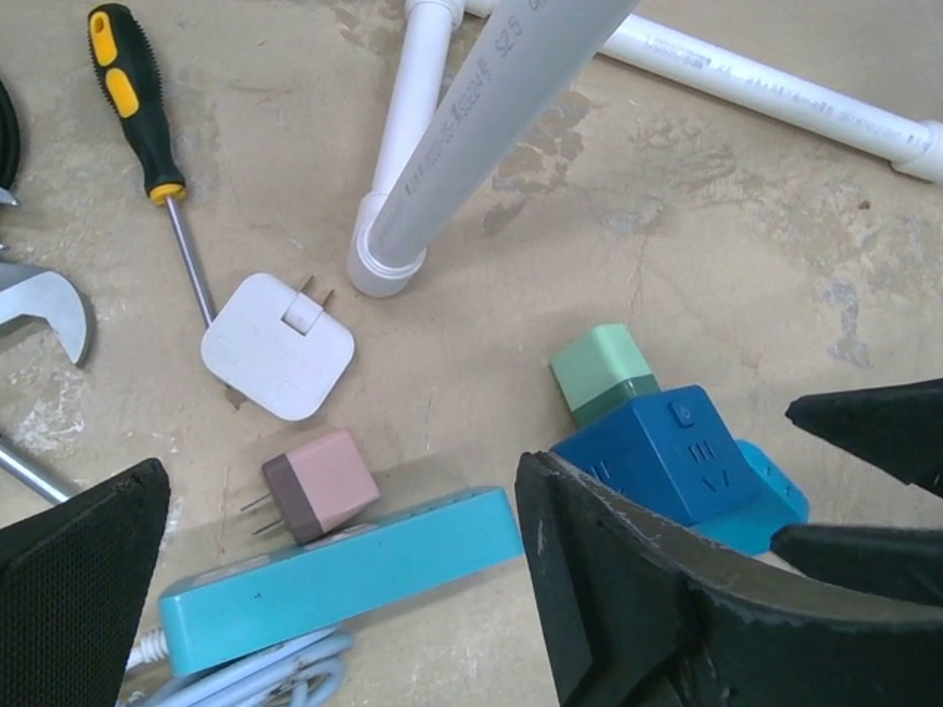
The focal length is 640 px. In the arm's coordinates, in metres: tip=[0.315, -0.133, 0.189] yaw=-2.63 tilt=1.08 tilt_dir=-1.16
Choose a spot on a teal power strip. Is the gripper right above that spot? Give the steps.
Teal power strip: at (400, 553)
Spot straight below the gripper: (307, 482)
Error right in the image ~ 0.038 m
Error up in the image ~ -0.030 m
Image right, in the arm's axes = (cos(yaw), sin(yaw)) = (cos(-2.63), sin(-2.63)) = (-0.872, -0.490)
Image up, in the arm's axes = (-sin(yaw), cos(yaw)) = (0.490, -0.872)
Move = error right * image right + error up * image up = 0.038 * (-0.872, -0.490) + (-0.030) * (0.490, -0.872) = (-0.048, 0.008) m
Goal = tip + move = (0.315, -0.133) + (-0.048, 0.008) = (0.267, -0.125) m
Distance to move = sqrt((-0.048)**2 + 0.008**2) = 0.049 m
Lined up (within 0.02 m)? 0.049 >= 0.02, so no
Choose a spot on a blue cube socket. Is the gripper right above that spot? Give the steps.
Blue cube socket: at (672, 457)
Spot straight below the gripper: (307, 482)
Error right in the image ~ 0.152 m
Error up in the image ~ 0.010 m
Image right, in the arm's axes = (cos(yaw), sin(yaw)) = (cos(-2.63), sin(-2.63)) = (-0.872, -0.490)
Image up, in the arm's axes = (-sin(yaw), cos(yaw)) = (0.490, -0.872)
Move = error right * image right + error up * image up = 0.152 * (-0.872, -0.490) + 0.010 * (0.490, -0.872) = (-0.128, -0.083) m
Goal = tip + move = (0.315, -0.133) + (-0.128, -0.083) = (0.187, -0.216) m
Distance to move = sqrt((-0.128)**2 + (-0.083)**2) = 0.153 m
Lined up (within 0.02 m)? 0.153 >= 0.02, so no
